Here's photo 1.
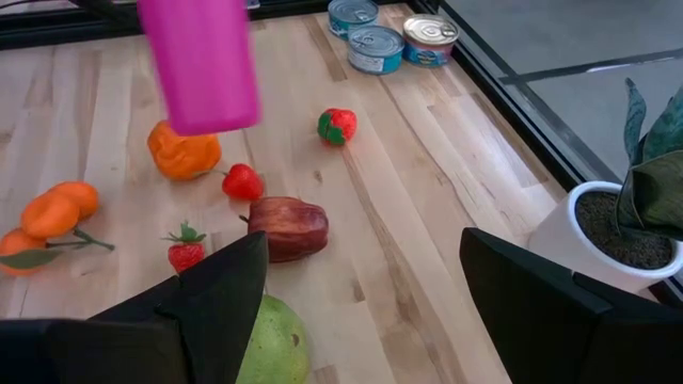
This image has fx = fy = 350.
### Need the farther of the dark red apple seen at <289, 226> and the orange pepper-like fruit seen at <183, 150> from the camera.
the orange pepper-like fruit

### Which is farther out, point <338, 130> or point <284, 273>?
point <338, 130>

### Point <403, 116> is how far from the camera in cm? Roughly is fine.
48 cm

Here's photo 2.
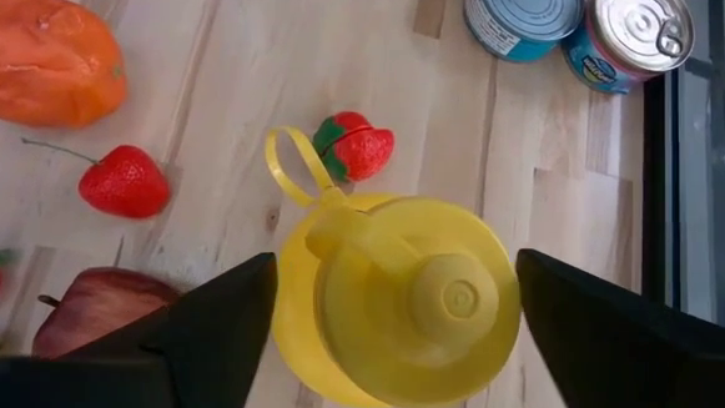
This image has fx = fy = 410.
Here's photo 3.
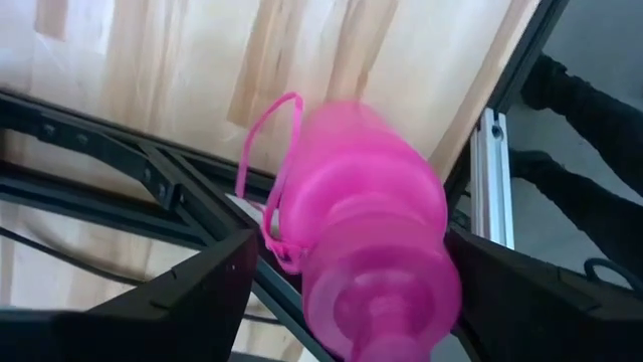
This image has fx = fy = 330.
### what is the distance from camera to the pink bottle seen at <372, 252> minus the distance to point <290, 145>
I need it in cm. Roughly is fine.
-17 cm

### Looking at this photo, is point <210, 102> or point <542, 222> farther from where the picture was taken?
point <542, 222>

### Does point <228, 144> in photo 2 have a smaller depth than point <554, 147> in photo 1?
yes

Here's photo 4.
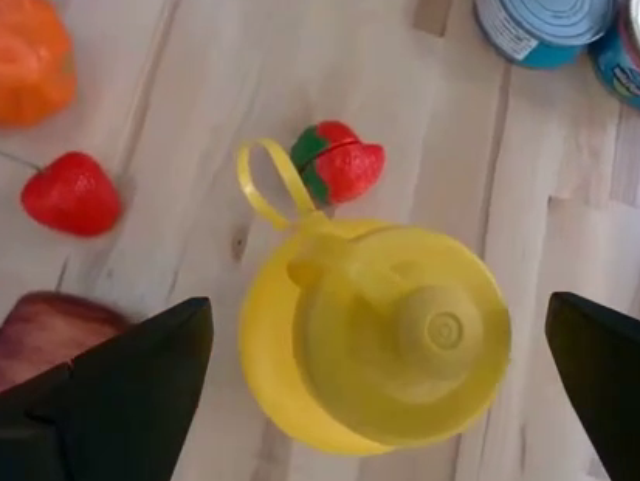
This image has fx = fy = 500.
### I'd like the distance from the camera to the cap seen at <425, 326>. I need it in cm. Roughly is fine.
9 cm

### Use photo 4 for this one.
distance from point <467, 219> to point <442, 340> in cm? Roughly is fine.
23 cm

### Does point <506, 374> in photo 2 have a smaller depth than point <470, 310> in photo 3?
no

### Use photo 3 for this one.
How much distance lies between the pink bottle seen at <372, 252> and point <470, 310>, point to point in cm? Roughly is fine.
4 cm

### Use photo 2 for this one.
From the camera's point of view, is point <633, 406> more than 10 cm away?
no

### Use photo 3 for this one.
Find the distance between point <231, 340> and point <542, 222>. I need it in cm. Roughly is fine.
147 cm

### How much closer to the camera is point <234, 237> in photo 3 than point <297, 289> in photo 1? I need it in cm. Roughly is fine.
23 cm

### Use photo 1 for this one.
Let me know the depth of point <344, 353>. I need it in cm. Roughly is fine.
30 cm

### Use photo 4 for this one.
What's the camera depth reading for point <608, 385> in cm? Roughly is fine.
9 cm

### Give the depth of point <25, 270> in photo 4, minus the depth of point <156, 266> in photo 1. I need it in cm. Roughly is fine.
-7 cm

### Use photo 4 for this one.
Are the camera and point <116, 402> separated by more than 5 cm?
yes

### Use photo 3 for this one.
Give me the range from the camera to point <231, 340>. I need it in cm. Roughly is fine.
9 cm

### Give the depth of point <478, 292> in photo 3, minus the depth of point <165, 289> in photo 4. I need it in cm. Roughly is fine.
-18 cm

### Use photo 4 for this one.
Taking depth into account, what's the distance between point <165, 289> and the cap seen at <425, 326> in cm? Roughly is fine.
21 cm

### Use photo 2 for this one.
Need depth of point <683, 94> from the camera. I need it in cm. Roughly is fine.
33 cm

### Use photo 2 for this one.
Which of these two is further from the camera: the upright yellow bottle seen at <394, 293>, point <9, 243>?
point <9, 243>

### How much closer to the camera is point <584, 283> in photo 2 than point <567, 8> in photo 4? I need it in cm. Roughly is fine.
22 cm

